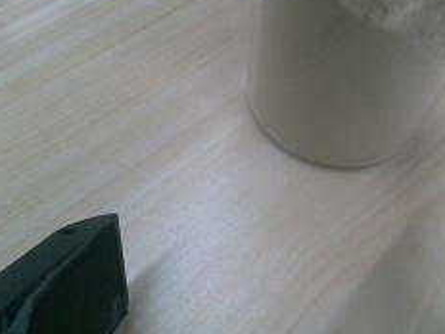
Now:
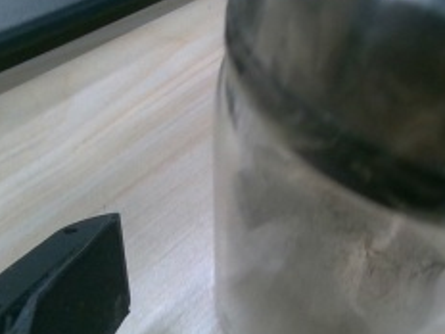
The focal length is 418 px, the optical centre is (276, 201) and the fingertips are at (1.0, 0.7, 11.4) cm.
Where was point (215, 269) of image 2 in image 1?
[248, 77]
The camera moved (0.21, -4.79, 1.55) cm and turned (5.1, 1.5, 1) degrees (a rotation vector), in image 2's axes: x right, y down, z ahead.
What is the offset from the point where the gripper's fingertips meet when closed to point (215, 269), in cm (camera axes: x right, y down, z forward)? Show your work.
Same point in image 1: (248, 77)
Lens distortion: small
Without the rotation = (248, 77) rotated by (-5.1, -1.5, -1) degrees = (236, 117)
Shift in y = 117 - 269 = -152 px
Pixels from centre = 117 - 201 = -84 px
Depth = (focal length × move down - pixels from centre × move ahead) / shift = (418 × (-4.79) - (-84) × 1.55) / (-152) = (-2002.22 - (-130.2)) / (-152) = -1872.02 / (-152) = 12.3 cm
Right of the camera = (x - centre x) × depth / focal length = (215 - 276) × 12.3 / 418 = -1.8 cm
Down from the camera = (y - centre y) × depth / focal length = (269 - 201) × 12.3 / 418 = 2.0 cm
From the fingertips = (right, down, depth) - fingertips = (-1.8, 2.0, 12.3) - (1.0, 0.7, 11.4) = (-2.8, 1.3, 0.9) cm
Between the fingers? maybe
